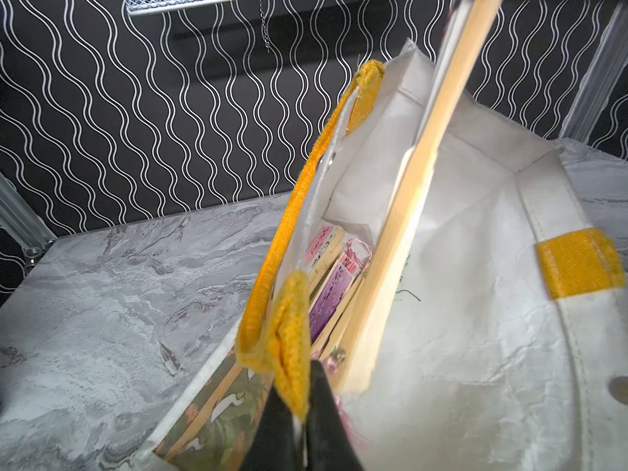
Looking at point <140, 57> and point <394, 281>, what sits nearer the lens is point <394, 281>.
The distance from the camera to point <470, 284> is 279 mm.
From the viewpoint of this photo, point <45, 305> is 376 mm away.
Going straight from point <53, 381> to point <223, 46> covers 484 mm.
